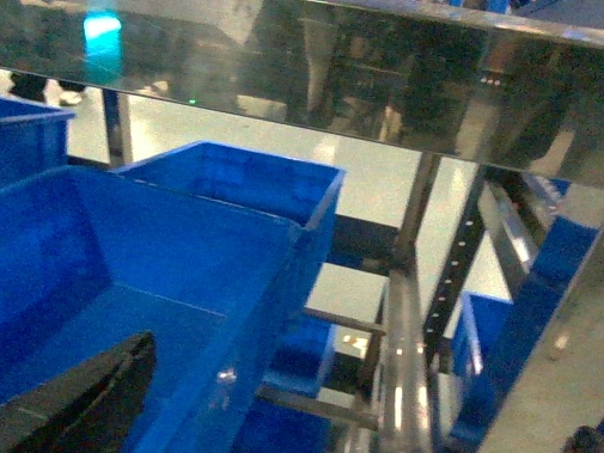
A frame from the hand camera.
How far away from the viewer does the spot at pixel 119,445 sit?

About 0.088 m from the camera.

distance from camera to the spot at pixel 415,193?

Somewhere near 0.925 m.

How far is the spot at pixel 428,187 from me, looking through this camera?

It's about 0.925 m away.

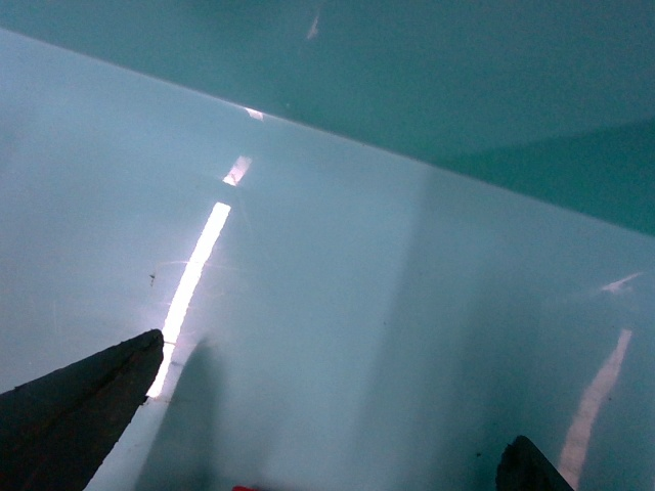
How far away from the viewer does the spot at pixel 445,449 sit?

About 0.101 m from the camera.

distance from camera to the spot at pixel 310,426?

Somewhere near 0.102 m.

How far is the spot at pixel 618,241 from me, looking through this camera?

It's about 0.112 m away.

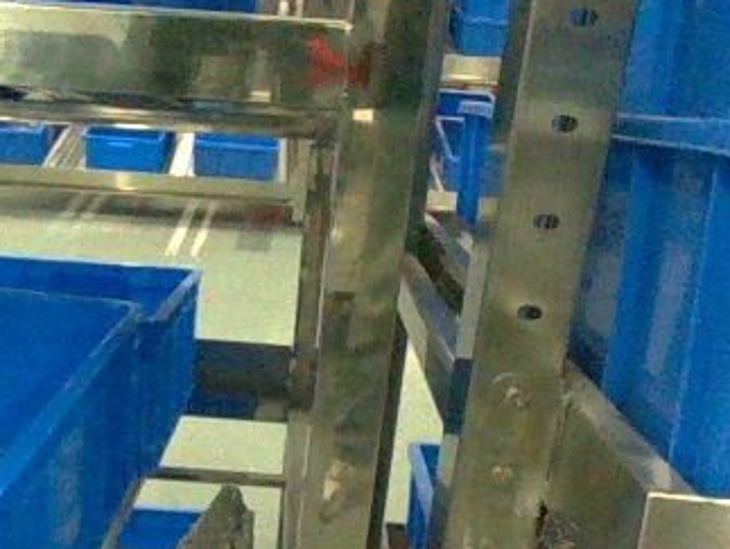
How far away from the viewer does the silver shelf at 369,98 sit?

About 0.432 m from the camera.

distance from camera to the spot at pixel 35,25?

Somewhere near 0.414 m.

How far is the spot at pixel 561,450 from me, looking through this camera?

It's about 0.507 m away.

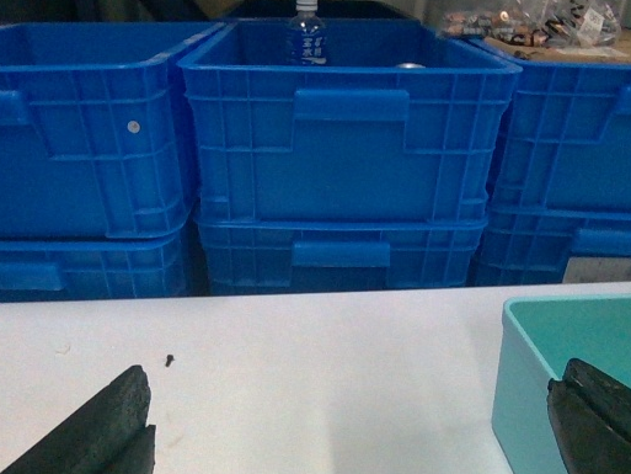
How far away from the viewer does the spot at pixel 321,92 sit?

About 0.450 m from the camera.

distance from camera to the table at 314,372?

Somewhere near 0.416 m.

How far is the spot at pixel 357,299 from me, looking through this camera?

It's about 0.501 m away.

